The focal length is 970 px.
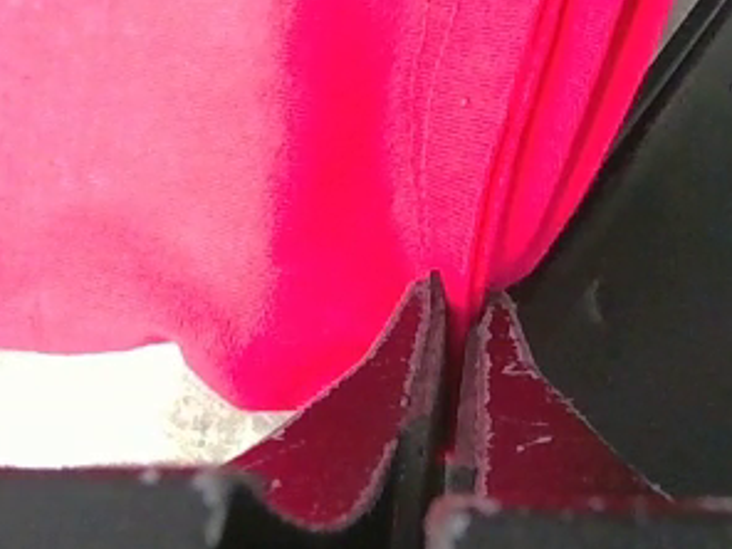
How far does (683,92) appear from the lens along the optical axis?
15.3 centimetres

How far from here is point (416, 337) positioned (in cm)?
12.0

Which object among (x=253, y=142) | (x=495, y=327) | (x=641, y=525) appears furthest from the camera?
(x=253, y=142)

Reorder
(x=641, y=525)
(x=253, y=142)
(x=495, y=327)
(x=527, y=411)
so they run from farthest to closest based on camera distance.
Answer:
(x=253, y=142)
(x=495, y=327)
(x=527, y=411)
(x=641, y=525)

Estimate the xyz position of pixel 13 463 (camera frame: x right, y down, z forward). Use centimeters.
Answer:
(-6.4, 3.4, 19.1)

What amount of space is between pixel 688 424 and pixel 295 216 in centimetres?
7.4

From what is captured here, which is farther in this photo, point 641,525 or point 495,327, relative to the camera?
point 495,327

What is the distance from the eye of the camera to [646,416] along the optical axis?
16.0cm

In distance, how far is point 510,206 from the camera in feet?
0.489

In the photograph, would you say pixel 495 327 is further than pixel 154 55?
No

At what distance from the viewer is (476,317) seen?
13.1 cm

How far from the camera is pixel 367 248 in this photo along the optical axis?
159mm

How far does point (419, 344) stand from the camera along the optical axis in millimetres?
117

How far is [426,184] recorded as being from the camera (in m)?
0.153

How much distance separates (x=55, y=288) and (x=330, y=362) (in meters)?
0.050

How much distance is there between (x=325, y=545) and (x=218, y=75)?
127mm

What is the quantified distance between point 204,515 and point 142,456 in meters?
0.148

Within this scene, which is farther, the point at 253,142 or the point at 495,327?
the point at 253,142

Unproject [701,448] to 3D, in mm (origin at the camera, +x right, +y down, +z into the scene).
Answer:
(56, 29, 159)

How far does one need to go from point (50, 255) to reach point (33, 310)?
1.0 cm

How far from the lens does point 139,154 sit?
167mm

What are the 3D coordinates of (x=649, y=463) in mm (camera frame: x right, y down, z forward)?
(48, 32, 161)

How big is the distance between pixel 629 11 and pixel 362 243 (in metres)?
0.057
